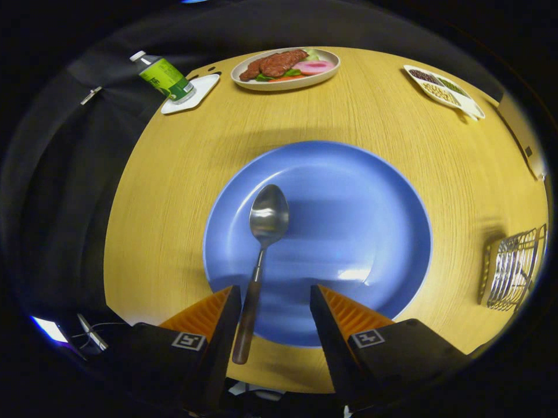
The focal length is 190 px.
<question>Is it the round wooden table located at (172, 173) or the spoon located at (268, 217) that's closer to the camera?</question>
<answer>The spoon.</answer>
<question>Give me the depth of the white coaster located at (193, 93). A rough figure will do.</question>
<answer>31 cm.</answer>
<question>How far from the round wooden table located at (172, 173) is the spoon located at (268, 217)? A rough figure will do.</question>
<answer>18 cm.</answer>
